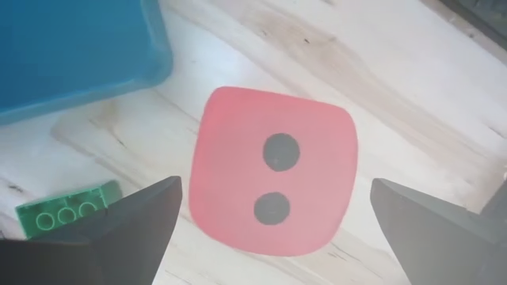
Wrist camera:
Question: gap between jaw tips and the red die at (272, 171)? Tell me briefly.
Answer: From the fingertips, the distance to the red die at (272, 171) comes to 1.5 cm.

